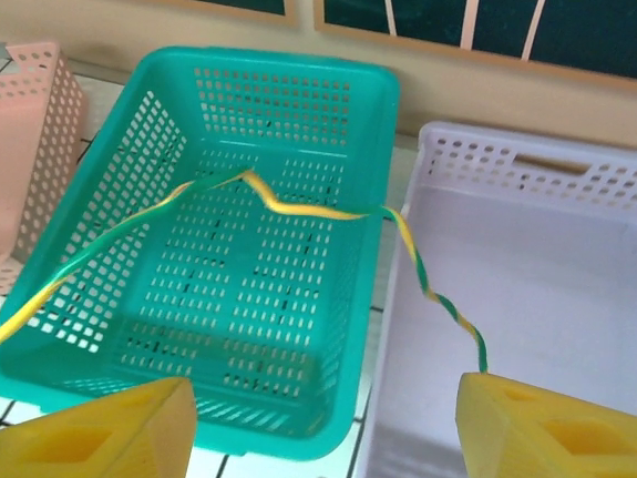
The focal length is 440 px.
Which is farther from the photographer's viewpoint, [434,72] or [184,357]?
[434,72]

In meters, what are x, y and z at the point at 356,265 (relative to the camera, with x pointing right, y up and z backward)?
(0.029, -0.020, -0.335)

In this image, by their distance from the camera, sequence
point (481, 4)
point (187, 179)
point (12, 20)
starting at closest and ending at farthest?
1. point (481, 4)
2. point (187, 179)
3. point (12, 20)

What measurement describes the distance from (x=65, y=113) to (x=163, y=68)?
141mm

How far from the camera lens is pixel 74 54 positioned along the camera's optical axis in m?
0.615

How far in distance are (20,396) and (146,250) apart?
0.185m

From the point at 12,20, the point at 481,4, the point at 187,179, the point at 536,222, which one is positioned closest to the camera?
the point at 481,4

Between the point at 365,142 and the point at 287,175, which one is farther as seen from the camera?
the point at 287,175

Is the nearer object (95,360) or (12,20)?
(95,360)

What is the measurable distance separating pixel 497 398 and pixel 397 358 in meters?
0.323

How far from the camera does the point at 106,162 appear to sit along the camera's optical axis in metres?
0.390

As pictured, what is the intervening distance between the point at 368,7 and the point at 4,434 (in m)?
0.441

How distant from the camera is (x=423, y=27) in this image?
1.363 feet

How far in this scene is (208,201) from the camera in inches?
18.77

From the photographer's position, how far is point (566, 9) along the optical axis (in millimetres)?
362

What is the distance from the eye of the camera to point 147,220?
44.0cm

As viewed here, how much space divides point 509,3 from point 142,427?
42.7cm

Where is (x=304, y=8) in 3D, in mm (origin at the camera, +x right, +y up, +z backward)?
(-15, 233, -439)

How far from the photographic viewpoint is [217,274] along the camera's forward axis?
434 mm

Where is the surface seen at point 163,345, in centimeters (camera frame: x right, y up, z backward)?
(-14.3, -9.8, -40.1)

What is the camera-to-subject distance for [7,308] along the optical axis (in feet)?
1.026

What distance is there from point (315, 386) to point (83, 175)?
26.8 cm

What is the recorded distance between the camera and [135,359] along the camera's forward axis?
1.297 feet
